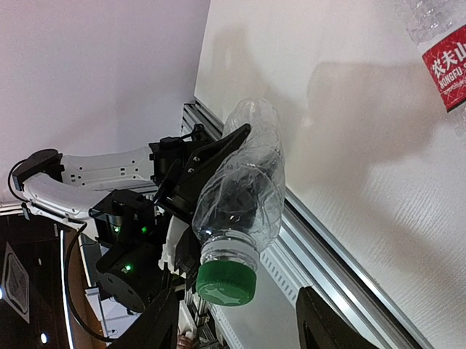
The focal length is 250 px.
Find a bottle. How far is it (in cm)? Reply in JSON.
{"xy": [237, 219], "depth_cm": 14.2}
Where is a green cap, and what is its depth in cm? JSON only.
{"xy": [226, 283], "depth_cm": 11.0}
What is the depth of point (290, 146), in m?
0.36
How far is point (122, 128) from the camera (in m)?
0.67
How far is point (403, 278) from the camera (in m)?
0.21
